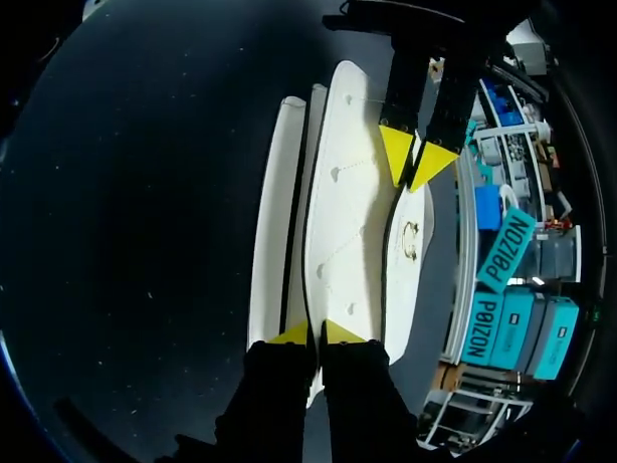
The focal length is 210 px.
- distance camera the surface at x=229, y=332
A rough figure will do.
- 115mm
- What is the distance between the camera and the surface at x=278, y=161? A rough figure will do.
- 139mm
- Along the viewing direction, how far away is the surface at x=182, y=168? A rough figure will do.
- 103mm
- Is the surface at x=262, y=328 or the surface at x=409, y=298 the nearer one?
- The surface at x=262, y=328
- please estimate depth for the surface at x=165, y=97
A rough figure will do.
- 91mm
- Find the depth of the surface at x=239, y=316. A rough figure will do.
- 121mm
